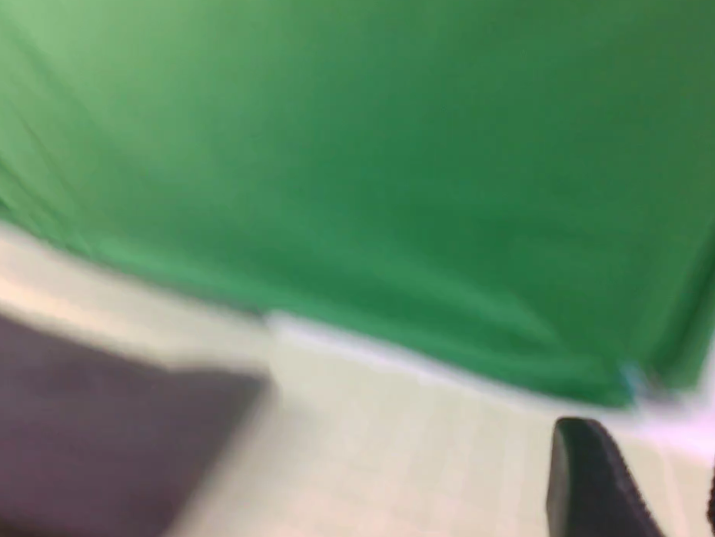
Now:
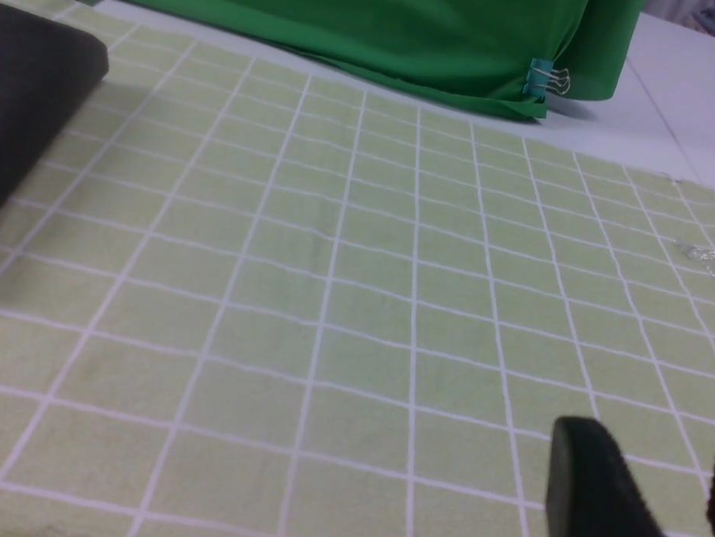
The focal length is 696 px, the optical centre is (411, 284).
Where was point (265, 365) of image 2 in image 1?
out of view
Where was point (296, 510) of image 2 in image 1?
out of view
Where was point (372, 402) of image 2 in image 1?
out of view
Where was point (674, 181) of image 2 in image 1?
out of view
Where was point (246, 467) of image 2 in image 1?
out of view
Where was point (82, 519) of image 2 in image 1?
out of view
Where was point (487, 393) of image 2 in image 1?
out of view
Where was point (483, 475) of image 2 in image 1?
out of view
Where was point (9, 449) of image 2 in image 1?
out of view
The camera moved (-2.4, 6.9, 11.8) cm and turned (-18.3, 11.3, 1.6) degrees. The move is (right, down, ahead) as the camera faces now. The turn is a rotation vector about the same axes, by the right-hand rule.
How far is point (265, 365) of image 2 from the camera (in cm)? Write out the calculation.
In image 1: out of view, so can't triangulate
Depth by eye: about 31.5 cm
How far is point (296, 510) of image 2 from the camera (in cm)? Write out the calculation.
In image 1: out of view, so can't triangulate
Depth by eye: about 26.3 cm
